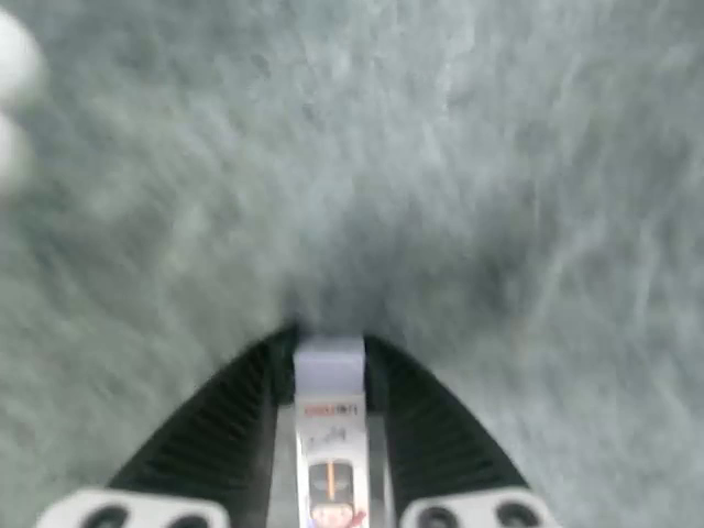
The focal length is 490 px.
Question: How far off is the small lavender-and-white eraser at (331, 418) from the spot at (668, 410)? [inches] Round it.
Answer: About 3 inches

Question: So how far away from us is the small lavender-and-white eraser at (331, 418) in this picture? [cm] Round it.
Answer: About 11 centimeters

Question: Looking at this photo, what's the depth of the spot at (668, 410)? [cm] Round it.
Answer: About 12 centimeters

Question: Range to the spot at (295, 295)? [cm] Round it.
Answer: About 11 centimeters

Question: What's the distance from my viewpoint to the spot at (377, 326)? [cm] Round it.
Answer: About 11 centimeters

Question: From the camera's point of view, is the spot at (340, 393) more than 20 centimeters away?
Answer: Nope

